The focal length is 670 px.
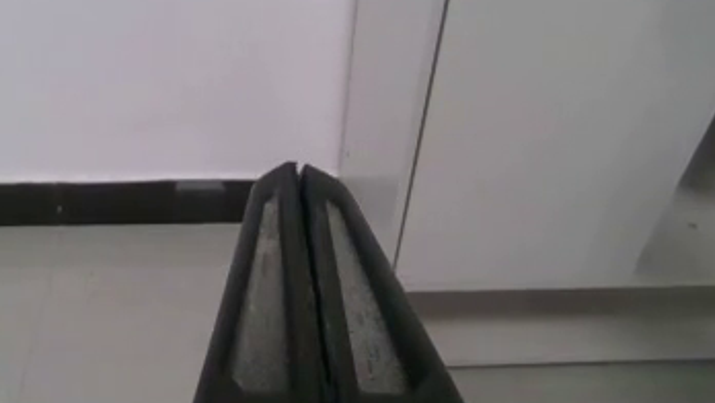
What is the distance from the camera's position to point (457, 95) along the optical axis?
1.550 feet

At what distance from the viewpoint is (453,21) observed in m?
0.44

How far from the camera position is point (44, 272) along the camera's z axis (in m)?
0.69

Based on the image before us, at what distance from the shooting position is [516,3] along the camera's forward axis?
0.44 m

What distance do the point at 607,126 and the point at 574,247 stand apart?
0.389 feet

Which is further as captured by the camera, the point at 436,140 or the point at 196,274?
the point at 196,274

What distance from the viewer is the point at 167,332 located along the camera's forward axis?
0.66 metres

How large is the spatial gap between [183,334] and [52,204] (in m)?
0.22

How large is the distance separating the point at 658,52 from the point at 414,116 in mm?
163

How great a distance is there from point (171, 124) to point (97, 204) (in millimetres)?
134

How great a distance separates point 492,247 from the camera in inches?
22.54

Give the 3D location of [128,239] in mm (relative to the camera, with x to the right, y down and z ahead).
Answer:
(-266, 44, 748)

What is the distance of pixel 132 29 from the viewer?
0.63 m

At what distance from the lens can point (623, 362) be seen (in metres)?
0.73

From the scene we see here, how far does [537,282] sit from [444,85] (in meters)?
0.23

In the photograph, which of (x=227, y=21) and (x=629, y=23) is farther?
(x=227, y=21)

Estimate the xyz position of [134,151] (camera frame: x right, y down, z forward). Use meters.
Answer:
(-0.245, -0.056, 0.712)

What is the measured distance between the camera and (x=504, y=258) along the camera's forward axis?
1.913 feet

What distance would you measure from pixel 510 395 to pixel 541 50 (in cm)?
35.6

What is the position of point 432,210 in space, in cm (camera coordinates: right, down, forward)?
(5.4, 0.7, 53.3)

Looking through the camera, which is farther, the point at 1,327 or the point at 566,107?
the point at 1,327
